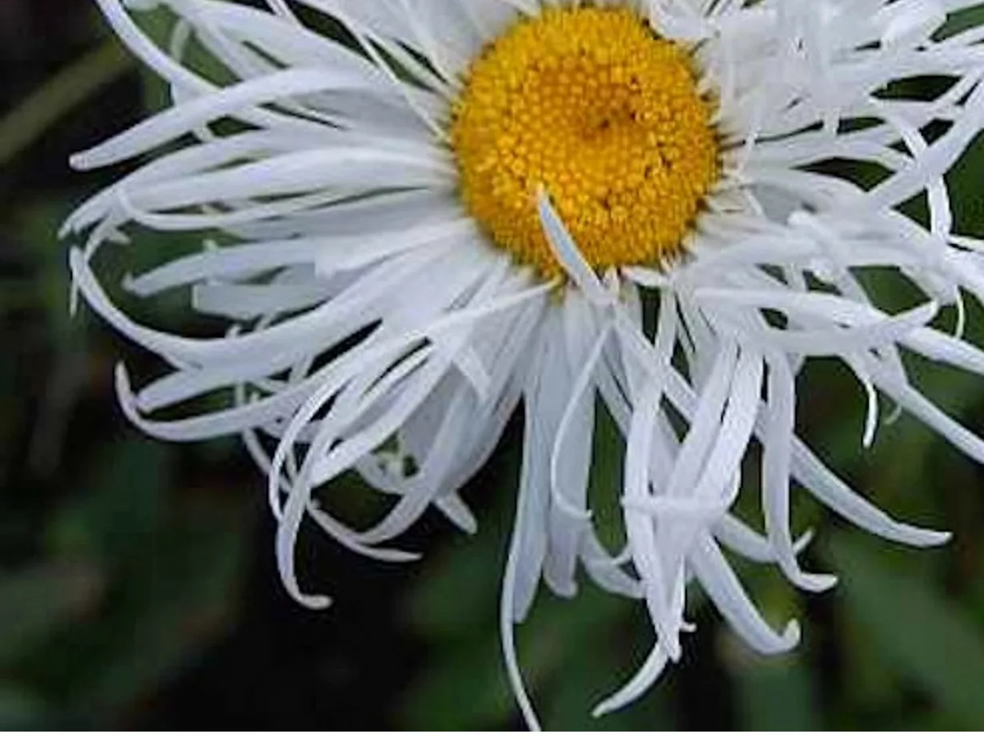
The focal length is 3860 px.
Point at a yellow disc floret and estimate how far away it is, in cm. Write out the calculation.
Position in the image: (585, 137)
Edges: (470, 70), (698, 206)
Apparent size = sqrt((698 - 470)^2 + (206 - 70)^2) = 265 px
Real size ≈ 2.4 cm
Depth = focal length * real size / apparent size = 3860 * 2.4 / 265 = 35.0 cm
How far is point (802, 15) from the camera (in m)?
0.335
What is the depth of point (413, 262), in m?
0.351
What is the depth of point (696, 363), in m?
0.346
